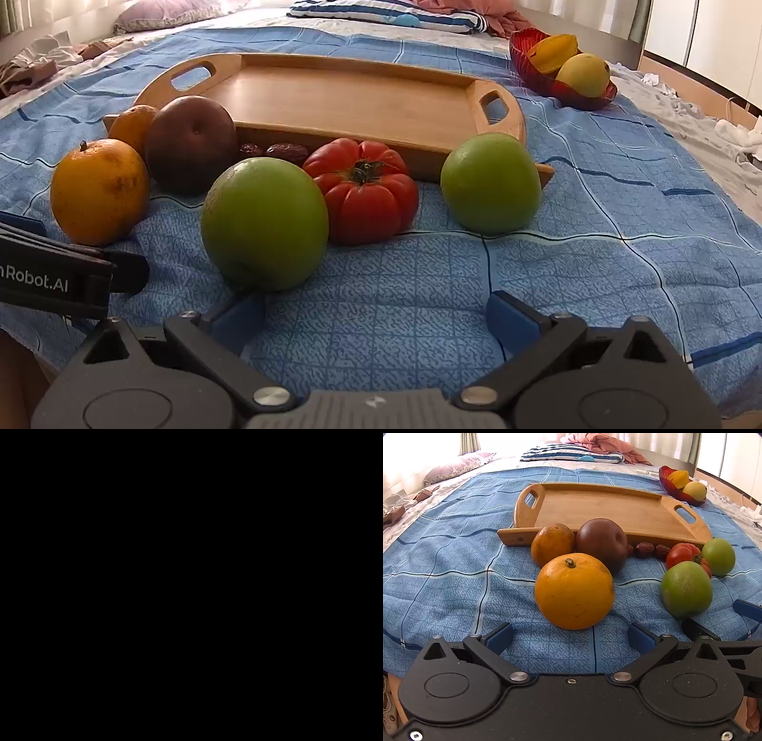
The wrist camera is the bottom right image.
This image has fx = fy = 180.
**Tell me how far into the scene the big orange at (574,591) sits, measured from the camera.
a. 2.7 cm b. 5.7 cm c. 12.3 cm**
c

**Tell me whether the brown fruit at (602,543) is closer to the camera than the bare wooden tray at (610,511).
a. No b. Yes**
b

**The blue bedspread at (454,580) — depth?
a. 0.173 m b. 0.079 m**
a

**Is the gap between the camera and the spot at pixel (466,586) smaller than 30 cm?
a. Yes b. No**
a

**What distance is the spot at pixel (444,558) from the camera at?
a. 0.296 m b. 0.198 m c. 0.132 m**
b

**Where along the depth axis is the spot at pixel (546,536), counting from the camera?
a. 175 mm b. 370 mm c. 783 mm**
a

